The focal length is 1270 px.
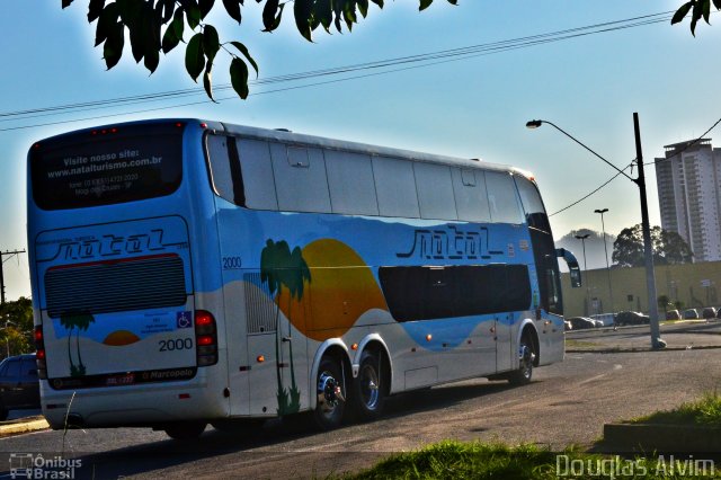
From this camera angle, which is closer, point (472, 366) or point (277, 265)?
point (277, 265)

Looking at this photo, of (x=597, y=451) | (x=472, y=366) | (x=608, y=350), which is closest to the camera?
(x=597, y=451)

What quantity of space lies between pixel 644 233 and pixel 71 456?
2856 cm

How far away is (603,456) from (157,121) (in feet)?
24.5

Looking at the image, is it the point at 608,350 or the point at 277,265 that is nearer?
the point at 277,265

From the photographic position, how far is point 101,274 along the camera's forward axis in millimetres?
15539

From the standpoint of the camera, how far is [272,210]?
1655 cm

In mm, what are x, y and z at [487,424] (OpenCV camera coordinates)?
(1610, 2340, 16094)

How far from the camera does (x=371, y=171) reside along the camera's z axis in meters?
19.3

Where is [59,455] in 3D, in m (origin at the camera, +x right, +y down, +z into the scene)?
(-3.82, 2.74, 16.06)

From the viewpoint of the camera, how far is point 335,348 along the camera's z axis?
17750 mm

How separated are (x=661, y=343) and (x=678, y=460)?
2965 centimetres

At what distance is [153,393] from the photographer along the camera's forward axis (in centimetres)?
1499

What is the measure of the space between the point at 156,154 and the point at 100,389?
291cm

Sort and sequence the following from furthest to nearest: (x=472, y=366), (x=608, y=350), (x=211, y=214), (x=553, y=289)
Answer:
(x=608, y=350)
(x=553, y=289)
(x=472, y=366)
(x=211, y=214)

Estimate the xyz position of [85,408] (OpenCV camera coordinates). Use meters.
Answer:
(-3.34, 2.04, 15.35)

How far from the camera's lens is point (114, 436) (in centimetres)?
1953

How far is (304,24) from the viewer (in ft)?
19.8

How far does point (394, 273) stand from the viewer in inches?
773

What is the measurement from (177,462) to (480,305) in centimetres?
942

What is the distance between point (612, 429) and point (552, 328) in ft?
46.7

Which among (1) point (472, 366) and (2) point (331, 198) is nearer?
(2) point (331, 198)

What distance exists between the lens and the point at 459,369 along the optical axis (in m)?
21.7
